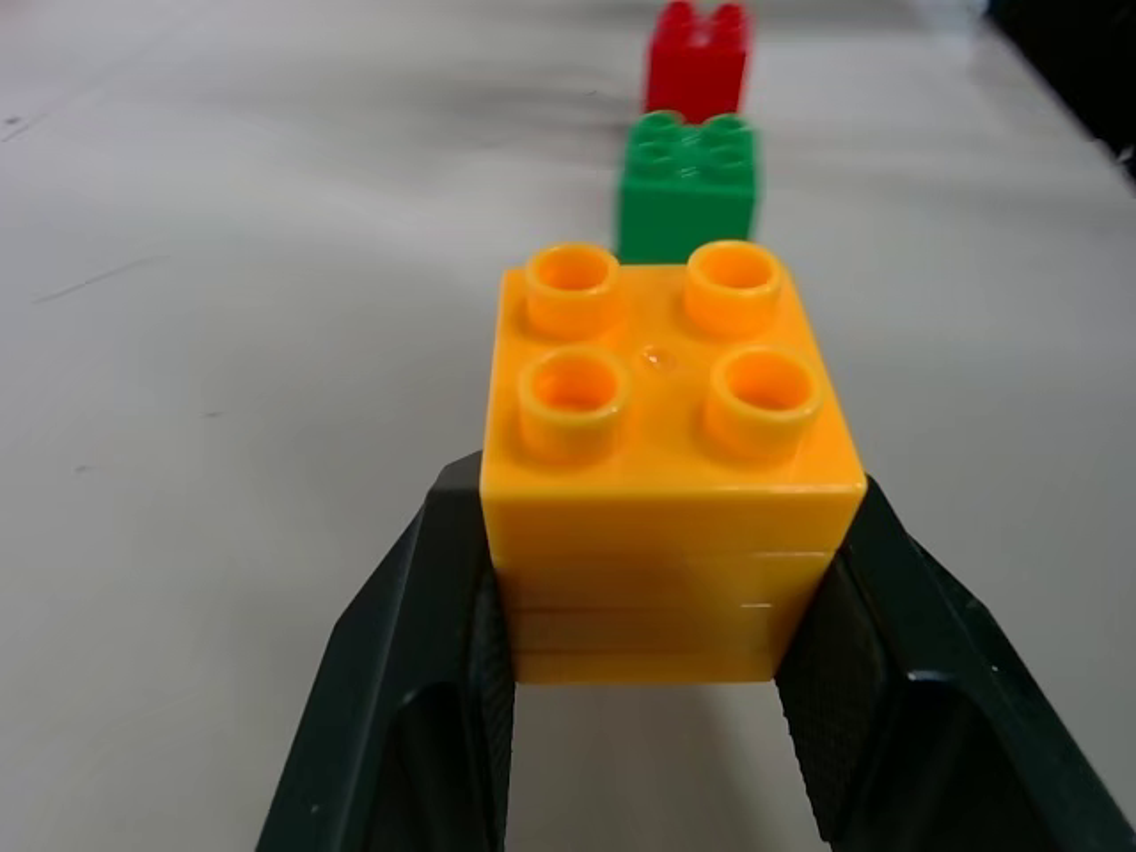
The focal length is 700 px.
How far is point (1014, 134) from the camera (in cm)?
25.0
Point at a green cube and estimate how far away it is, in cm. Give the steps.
Location: (693, 176)
Edges: (620, 187), (760, 191)
Size in pixels = √((760 - 620)² + (191 - 187)²) = 140 px
Actual size ≈ 3.1 cm
Depth = focal length × actual size / size in pixels = 700 × 3.1 / 140 = 15.5 cm
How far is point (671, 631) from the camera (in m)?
0.07
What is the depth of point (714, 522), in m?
0.06
